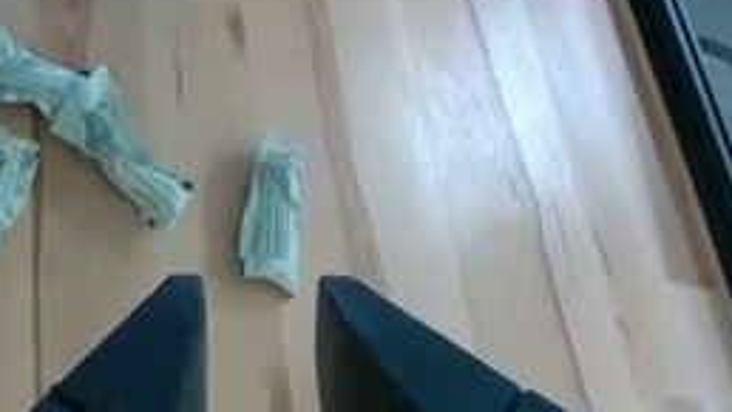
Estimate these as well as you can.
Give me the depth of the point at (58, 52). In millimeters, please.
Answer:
296 millimeters.
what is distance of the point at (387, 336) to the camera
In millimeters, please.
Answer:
91 millimeters.
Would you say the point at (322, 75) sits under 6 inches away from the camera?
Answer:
No.
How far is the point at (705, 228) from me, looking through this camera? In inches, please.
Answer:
19.9 inches.
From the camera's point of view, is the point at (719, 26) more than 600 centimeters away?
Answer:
No.
